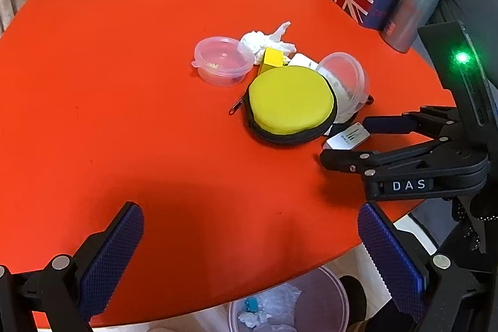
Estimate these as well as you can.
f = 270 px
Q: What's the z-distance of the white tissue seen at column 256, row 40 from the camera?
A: Its depth is about 270 mm.
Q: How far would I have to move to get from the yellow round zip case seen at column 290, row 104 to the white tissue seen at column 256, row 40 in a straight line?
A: Estimated: 100 mm.
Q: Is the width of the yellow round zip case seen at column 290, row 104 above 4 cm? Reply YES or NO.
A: YES
